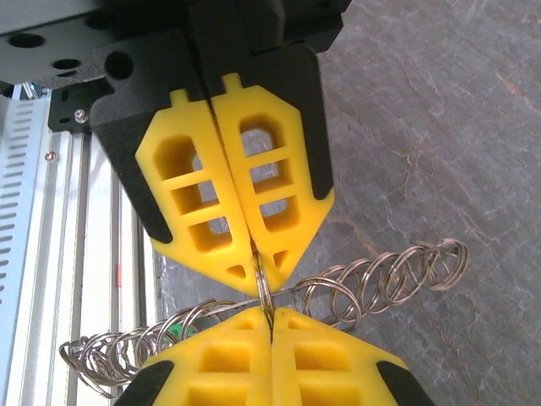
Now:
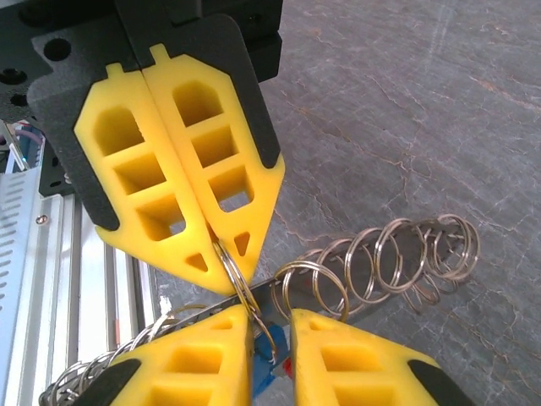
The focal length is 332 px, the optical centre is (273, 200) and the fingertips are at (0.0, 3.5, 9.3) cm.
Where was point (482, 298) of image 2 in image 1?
[451, 298]
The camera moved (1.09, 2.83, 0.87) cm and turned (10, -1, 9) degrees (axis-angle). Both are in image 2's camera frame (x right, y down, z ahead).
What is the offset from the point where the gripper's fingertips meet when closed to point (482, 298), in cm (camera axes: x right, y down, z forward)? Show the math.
In image 1: (451, 298)
Lens distortion: small
Corrected for the turn = (451, 298) rotated by (-10, 1, -9) degrees = (489, 333)
Disparity in y = 333 − 298 = 35 px
Pixels from centre = 333 − 200 = 133 px
Depth = (focal length × move down − pixels from centre × move ahead) ÷ disparity = (332 × 2.83 − 133 × 0.87) ÷ 35 = (939.56 − 115.71) ÷ 35 = 823.85 ÷ 35 = 23.5 cm
Right of the camera ≈ 15.0 cm
Down from the camera ≈ 7.0 cm
From the fingertips = (right, down, depth) − fingertips = (15.0, 7.0, 23.5) − (0.0, 3.5, 9.3) = (15.0, 3.5, 14.2) cm
Would closing now pinch that exact spot? no
